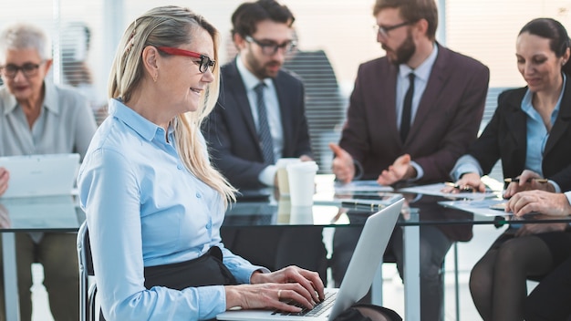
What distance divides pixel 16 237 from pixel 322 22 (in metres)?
2.87

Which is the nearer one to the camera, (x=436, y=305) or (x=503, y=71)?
(x=436, y=305)

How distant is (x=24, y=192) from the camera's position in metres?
2.91

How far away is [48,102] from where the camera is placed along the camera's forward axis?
3307 mm

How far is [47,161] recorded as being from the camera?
9.46 ft

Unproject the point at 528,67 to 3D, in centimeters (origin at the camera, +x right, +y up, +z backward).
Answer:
(88, 34, -294)

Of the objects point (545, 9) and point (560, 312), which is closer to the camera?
point (560, 312)

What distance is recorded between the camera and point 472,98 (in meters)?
3.32

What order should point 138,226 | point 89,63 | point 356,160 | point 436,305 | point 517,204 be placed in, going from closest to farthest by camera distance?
point 138,226 < point 517,204 < point 436,305 < point 356,160 < point 89,63

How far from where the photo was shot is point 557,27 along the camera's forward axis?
294 centimetres

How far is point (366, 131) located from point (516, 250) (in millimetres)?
1056

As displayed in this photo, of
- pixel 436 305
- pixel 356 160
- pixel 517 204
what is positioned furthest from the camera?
pixel 356 160

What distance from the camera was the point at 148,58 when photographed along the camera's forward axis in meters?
1.82

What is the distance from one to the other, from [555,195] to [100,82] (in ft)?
11.4

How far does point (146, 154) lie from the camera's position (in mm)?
1799

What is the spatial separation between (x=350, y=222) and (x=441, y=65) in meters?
1.32

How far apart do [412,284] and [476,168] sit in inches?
30.6

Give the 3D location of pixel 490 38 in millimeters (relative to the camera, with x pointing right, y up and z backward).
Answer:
(1317, 783, -5234)

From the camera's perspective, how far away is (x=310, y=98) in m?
5.41

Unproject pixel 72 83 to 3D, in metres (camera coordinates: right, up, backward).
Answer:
(-1.38, 0.50, -5.29)

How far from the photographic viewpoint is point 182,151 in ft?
6.48

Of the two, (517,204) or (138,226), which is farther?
(517,204)

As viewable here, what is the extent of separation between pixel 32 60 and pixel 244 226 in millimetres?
1446
